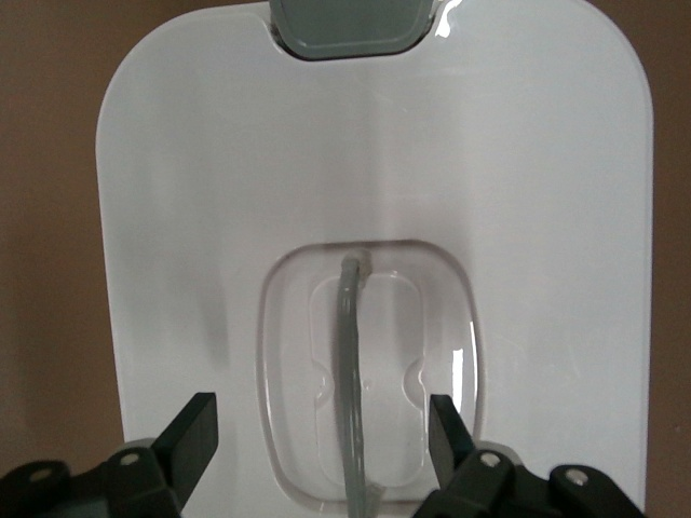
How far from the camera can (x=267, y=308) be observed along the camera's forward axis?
0.599 feet

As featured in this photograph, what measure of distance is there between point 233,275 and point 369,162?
0.075m

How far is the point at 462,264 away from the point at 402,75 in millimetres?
80

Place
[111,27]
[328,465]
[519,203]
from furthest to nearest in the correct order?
[111,27] → [328,465] → [519,203]

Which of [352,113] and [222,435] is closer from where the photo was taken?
[352,113]

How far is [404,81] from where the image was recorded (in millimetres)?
164

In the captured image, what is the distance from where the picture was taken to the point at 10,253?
0.332 metres

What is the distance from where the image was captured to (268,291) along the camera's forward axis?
0.182m

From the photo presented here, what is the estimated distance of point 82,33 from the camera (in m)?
0.304

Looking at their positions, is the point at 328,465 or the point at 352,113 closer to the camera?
the point at 352,113

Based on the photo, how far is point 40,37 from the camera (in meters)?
0.310

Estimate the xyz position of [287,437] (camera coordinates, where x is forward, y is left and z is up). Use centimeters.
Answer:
(18.9, 2.8, -7.9)

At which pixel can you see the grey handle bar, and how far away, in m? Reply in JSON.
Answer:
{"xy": [351, 346], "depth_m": 0.181}

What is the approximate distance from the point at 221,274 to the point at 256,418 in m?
0.067

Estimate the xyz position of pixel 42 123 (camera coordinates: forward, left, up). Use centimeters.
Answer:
(32.0, 23.6, 10.8)

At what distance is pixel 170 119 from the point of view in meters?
0.175

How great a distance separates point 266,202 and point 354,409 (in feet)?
0.321

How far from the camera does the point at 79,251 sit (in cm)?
32.5
